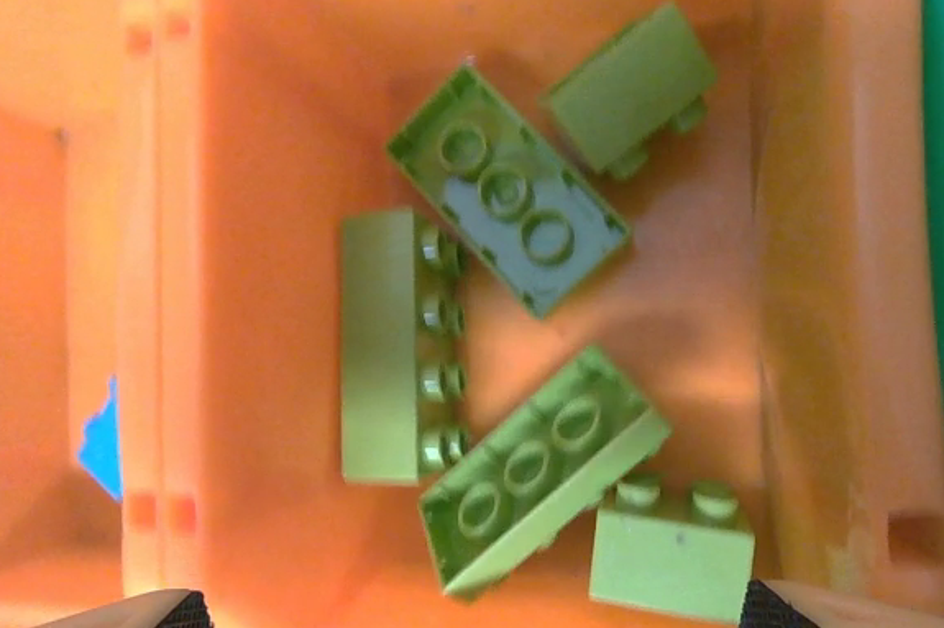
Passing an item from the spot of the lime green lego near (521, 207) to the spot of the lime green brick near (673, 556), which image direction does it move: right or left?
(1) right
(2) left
(1)
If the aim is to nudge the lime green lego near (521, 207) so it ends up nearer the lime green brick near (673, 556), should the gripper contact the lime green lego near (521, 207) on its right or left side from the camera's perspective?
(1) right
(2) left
(2)
